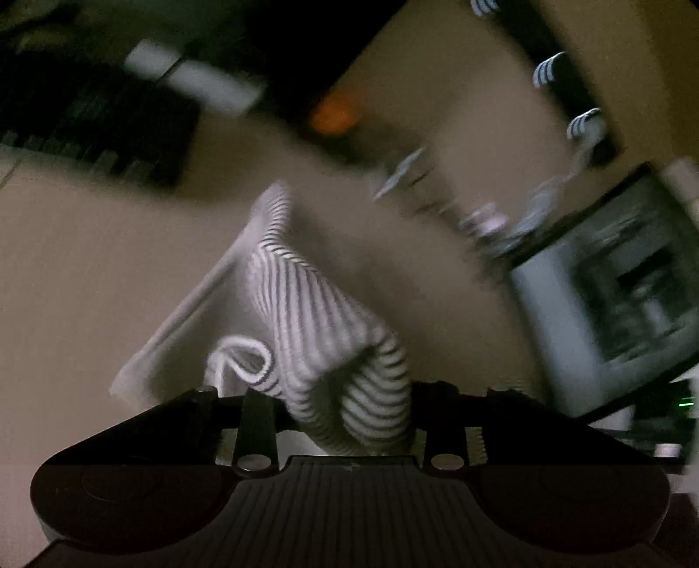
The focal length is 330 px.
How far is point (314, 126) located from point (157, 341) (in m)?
0.324

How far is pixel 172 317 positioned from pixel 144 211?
0.087 meters

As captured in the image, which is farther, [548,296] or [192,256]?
[548,296]

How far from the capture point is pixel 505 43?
1.050 ft

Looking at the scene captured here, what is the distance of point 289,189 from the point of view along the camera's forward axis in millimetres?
328

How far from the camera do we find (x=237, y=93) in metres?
0.322

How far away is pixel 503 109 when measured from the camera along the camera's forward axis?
1.354 ft

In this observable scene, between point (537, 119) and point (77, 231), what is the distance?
1.986 ft

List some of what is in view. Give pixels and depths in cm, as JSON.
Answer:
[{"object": "dark keyboard", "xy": [95, 127], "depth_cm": 16.5}, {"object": "tan tabletop", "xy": [87, 262], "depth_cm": 15.8}]

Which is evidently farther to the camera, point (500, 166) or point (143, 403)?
point (500, 166)

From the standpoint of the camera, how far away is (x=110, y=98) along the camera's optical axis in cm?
17.6

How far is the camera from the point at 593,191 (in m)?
0.534

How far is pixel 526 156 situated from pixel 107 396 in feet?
2.085

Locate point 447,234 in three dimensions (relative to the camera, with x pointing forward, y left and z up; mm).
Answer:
(552, -172, 99)

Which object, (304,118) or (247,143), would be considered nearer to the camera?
(247,143)

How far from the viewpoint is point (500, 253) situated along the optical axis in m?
0.634

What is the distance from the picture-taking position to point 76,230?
16.0cm

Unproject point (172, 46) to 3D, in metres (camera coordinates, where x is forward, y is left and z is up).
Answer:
(0.262, 0.208, 0.288)
